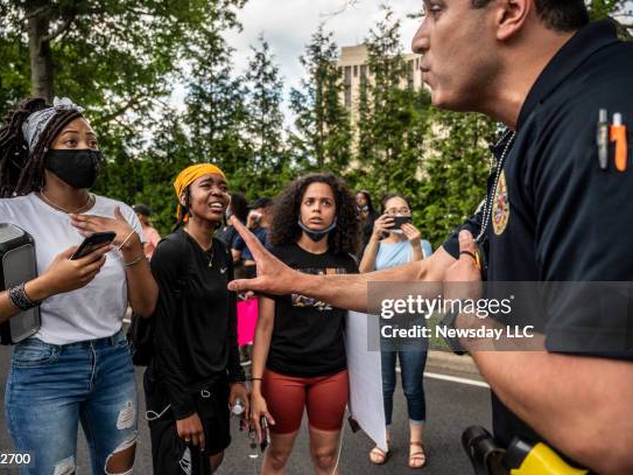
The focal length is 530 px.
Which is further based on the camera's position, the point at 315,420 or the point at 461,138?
the point at 461,138

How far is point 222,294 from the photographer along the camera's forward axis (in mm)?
2845

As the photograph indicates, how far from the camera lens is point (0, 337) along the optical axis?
2.09 m

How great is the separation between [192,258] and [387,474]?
2.09 meters

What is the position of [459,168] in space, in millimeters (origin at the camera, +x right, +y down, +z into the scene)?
(2150, -1033, 7953)

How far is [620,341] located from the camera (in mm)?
758

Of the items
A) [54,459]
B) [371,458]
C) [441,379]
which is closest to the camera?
[54,459]

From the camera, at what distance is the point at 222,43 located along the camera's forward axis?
1232 centimetres

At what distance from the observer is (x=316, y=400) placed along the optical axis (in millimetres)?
3036

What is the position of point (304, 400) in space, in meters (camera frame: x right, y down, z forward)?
(-0.07, 0.97, 3.12)

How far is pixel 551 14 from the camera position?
3.32 ft

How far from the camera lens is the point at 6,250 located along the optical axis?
201 centimetres

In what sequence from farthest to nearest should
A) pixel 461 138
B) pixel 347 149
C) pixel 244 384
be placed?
pixel 347 149 → pixel 461 138 → pixel 244 384

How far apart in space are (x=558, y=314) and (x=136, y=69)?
13885 millimetres

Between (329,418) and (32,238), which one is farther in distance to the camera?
(329,418)

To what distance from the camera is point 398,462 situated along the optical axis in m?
3.81

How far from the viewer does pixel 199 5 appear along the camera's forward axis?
1253 centimetres

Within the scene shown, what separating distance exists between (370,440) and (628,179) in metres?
3.83

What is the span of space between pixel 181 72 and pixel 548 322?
44.4ft

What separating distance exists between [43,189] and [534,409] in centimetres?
225

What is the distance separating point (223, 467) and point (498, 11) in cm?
355

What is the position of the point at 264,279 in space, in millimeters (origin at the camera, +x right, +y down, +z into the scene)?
(-162, 129, 1618)

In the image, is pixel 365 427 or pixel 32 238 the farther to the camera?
pixel 365 427
